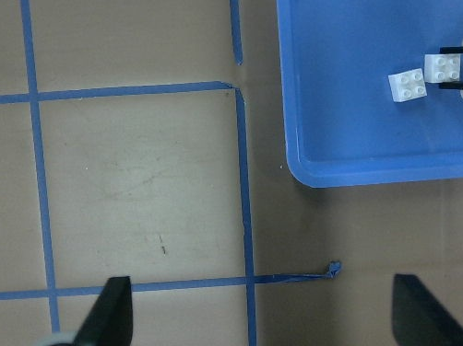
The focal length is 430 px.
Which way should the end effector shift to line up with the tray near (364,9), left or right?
right
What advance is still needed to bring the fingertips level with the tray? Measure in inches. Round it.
roughly 14 in
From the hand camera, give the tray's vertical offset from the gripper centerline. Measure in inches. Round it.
up by 6 in
